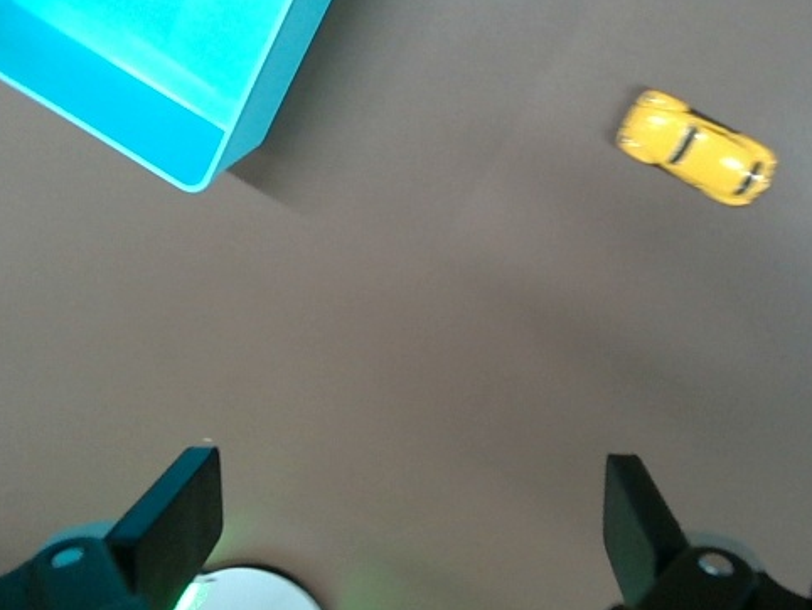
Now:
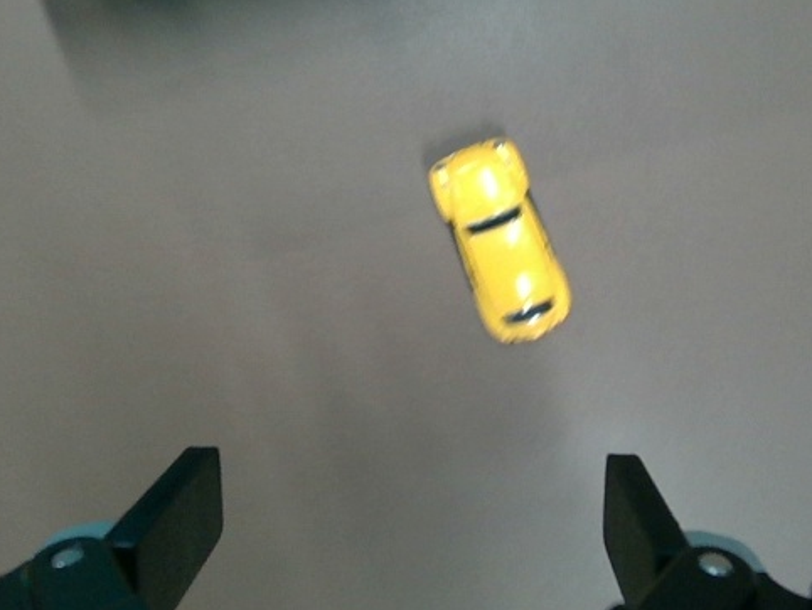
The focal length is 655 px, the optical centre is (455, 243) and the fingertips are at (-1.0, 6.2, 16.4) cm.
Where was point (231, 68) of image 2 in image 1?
[355, 130]
